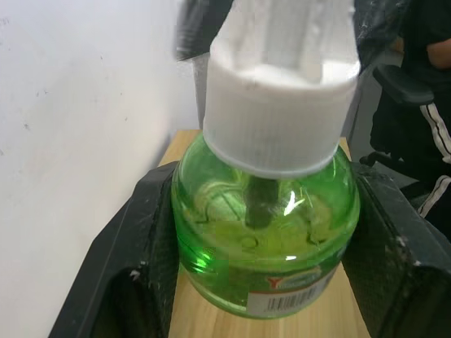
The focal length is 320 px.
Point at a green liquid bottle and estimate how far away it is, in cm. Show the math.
Position in the image: (262, 242)
Opposite edges: (175, 221), (348, 238)
Span in pixels = sqrt((348 - 175)**2 + (238 - 221)**2) = 174 px
True span ~ 3.8 cm
Depth = focal length * true span / span in pixels = 320 * 3.8 / 174 = 7.0 cm
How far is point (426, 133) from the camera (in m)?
0.87
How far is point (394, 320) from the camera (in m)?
0.06
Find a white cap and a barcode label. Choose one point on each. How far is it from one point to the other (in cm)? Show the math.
White cap: pixel (283, 63), depth ~ 5.5 cm
Barcode label: pixel (262, 305), depth ~ 7.0 cm
Offset across the image ~ 4.9 cm
Depth offset = 7.0 - 5.5 = 1.5 cm
Distance = sqrt(offset across the image**2 + depth offset**2) = sqrt(4.9**2 + 1.5**2) = 5.1 cm
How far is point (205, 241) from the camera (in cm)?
6.6
